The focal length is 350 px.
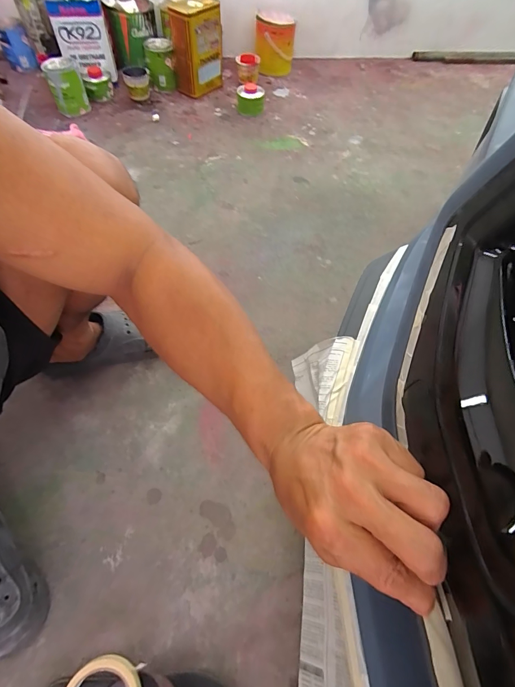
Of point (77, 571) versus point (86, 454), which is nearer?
point (77, 571)

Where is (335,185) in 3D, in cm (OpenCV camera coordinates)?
(24.2, -48.8, 108.5)

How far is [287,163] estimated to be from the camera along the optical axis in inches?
44.54

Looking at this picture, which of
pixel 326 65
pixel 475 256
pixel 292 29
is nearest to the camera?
pixel 475 256

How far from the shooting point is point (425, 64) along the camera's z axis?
1.521 metres

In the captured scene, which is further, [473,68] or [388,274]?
[473,68]

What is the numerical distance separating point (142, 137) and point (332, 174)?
64.4 cm

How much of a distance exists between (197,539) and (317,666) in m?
0.233

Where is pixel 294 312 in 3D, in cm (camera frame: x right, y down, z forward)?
(8.7, -7.3, 83.0)

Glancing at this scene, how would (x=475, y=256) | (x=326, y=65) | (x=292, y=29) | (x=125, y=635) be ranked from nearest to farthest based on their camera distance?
(x=475, y=256)
(x=125, y=635)
(x=292, y=29)
(x=326, y=65)

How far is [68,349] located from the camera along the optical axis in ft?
2.079

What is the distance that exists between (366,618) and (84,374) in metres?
0.632

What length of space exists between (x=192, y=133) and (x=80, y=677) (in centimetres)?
136.5

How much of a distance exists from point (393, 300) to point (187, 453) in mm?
446

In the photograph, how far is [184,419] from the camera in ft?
2.236

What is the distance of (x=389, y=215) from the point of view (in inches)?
38.64

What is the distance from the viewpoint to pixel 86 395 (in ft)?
2.309

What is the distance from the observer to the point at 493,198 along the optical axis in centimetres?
20.3

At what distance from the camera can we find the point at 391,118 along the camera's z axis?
1.315 metres

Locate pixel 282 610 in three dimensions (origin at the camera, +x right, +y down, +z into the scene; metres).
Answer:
(0.037, 0.401, 0.528)

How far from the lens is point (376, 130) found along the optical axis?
48.76 inches

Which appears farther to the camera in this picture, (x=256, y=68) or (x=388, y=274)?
(x=256, y=68)

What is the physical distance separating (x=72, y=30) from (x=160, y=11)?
325mm
